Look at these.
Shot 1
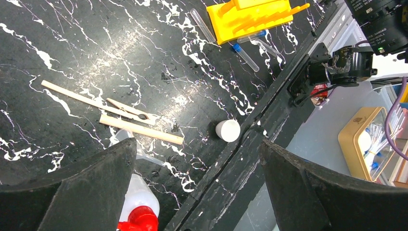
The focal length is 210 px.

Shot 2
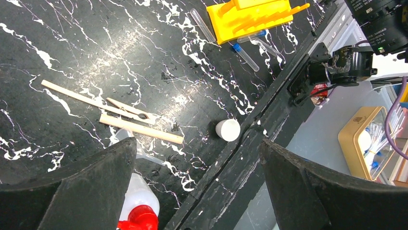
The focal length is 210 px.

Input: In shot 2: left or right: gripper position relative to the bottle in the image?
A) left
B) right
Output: B
